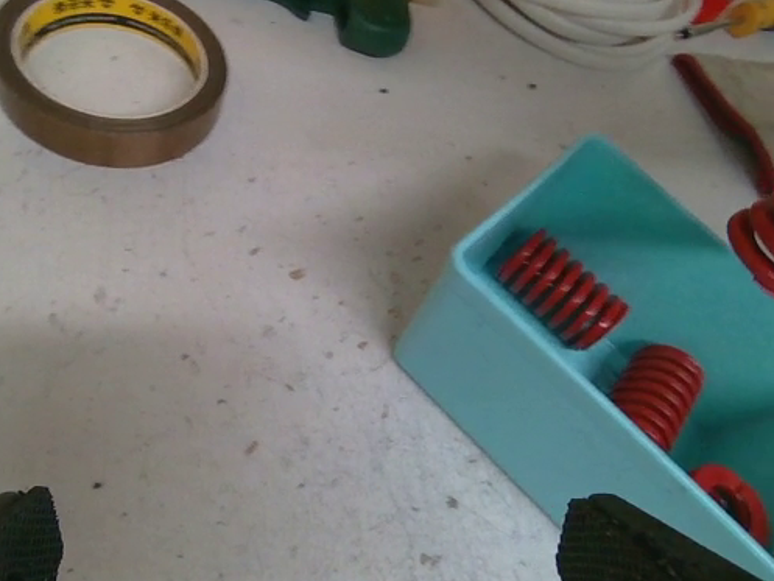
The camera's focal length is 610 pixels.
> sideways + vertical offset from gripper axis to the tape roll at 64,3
Left by 0.116 m, then up by 0.082 m.
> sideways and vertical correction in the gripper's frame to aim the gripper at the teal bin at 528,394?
Right by 0.069 m, then down by 0.037 m.
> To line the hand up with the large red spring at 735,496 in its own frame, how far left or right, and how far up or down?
Right by 0.138 m, then down by 0.067 m.
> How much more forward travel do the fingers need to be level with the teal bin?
0.097 m.
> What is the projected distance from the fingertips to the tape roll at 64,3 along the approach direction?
0.234 m.
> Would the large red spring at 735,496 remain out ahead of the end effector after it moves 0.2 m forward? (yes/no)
No.
